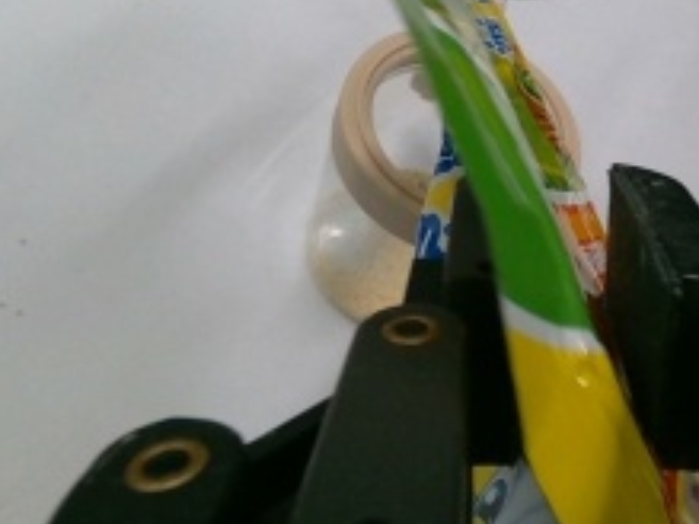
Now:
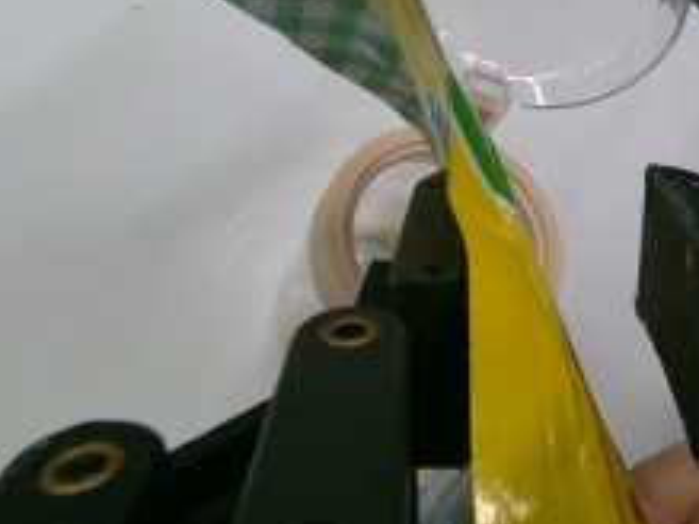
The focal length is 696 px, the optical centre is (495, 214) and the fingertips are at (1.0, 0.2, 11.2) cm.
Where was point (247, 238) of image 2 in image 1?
[271, 184]
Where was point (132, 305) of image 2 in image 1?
[168, 249]
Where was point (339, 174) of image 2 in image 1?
[346, 84]
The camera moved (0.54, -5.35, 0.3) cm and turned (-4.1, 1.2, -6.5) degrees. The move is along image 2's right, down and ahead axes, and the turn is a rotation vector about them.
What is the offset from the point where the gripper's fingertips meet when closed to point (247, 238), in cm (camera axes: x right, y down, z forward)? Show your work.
Match in image 1: (271, 184)
Lens distortion: small
Without the rotation = (271, 184) rotated by (4.1, -1.2, 6.5) degrees = (261, 107)
Shift in y = 107 - 238 = -131 px
Pixels from centre = 107 - 214 = -107 px
Depth = (focal length × move down - pixels from centre × move ahead) / shift = (696 × (-5.35) - (-107) × 0.3) / (-131) = (-3723.6 - (-32.1)) / (-131) = -3691.5 / (-131) = 28.2 cm
Right of the camera = (x - centre x) × depth / focal length = (247 - 495) × 28.2 / 696 = -10.0 cm
Down from the camera = (y - centre y) × depth / focal length = (238 - 214) × 28.2 / 696 = 1.0 cm
Offset = (right, down, depth) - fingertips = (-10.0, 1.0, 28.2) - (1.0, 0.2, 11.2) = (-11.0, 0.8, 17.0) cm
Is that point where the fingertips would close? no
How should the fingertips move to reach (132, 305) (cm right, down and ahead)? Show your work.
Match in image 1: (168, 249)
Lens distortion: small
Without the rotation = (168, 249) rotated by (4.1, -1.2, 6.5) degrees = (151, 161)
Shift in y = 161 - 305 = -144 px
Pixels from centre = 161 - 214 = -53 px
Depth = (focal length × move down - pixels from centre × move ahead) / shift = (696 × (-5.35) - (-53) × 0.3) / (-144) = (-3723.6 - (-15.9)) / (-144) = -3707.7 / (-144) = 25.7 cm
Right of the camera = (x - centre x) × depth / focal length = (132 - 495) × 25.7 / 696 = -13.4 cm
Down from the camera = (y - centre y) × depth / focal length = (305 - 214) × 25.7 / 696 = 3.4 cm
Offset = (right, down, depth) - fingertips = (-13.4, 3.4, 25.7) - (1.0, 0.2, 11.2) = (-14.4, 3.2, 14.5) cm
Is that point where the fingertips would close? no
